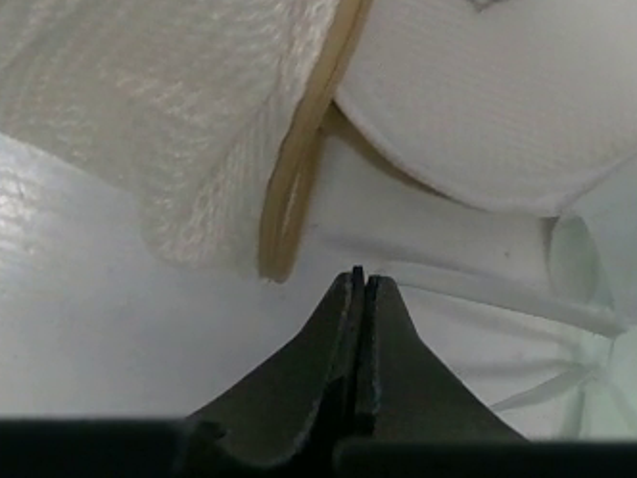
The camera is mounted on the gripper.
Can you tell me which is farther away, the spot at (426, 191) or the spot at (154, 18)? the spot at (426, 191)
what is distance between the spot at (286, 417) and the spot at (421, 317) approximately 16 centimeters
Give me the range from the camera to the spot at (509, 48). approximately 22 centimeters
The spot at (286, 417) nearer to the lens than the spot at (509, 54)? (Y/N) Y
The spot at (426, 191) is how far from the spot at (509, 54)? approximately 5 centimeters
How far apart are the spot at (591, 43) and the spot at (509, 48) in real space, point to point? approximately 3 centimeters
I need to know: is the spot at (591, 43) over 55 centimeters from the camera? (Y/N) N
